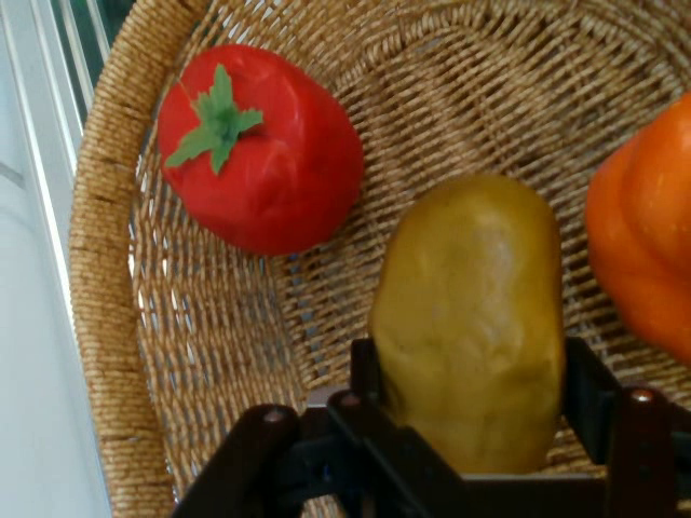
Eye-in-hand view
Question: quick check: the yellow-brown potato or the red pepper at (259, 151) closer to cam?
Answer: The yellow-brown potato is closest.

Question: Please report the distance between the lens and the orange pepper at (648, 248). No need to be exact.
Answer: Around 160 millimeters.

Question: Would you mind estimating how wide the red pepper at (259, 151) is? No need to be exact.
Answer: I'd put it at 77 millimeters.

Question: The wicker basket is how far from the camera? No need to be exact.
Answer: Roughly 241 millimeters.

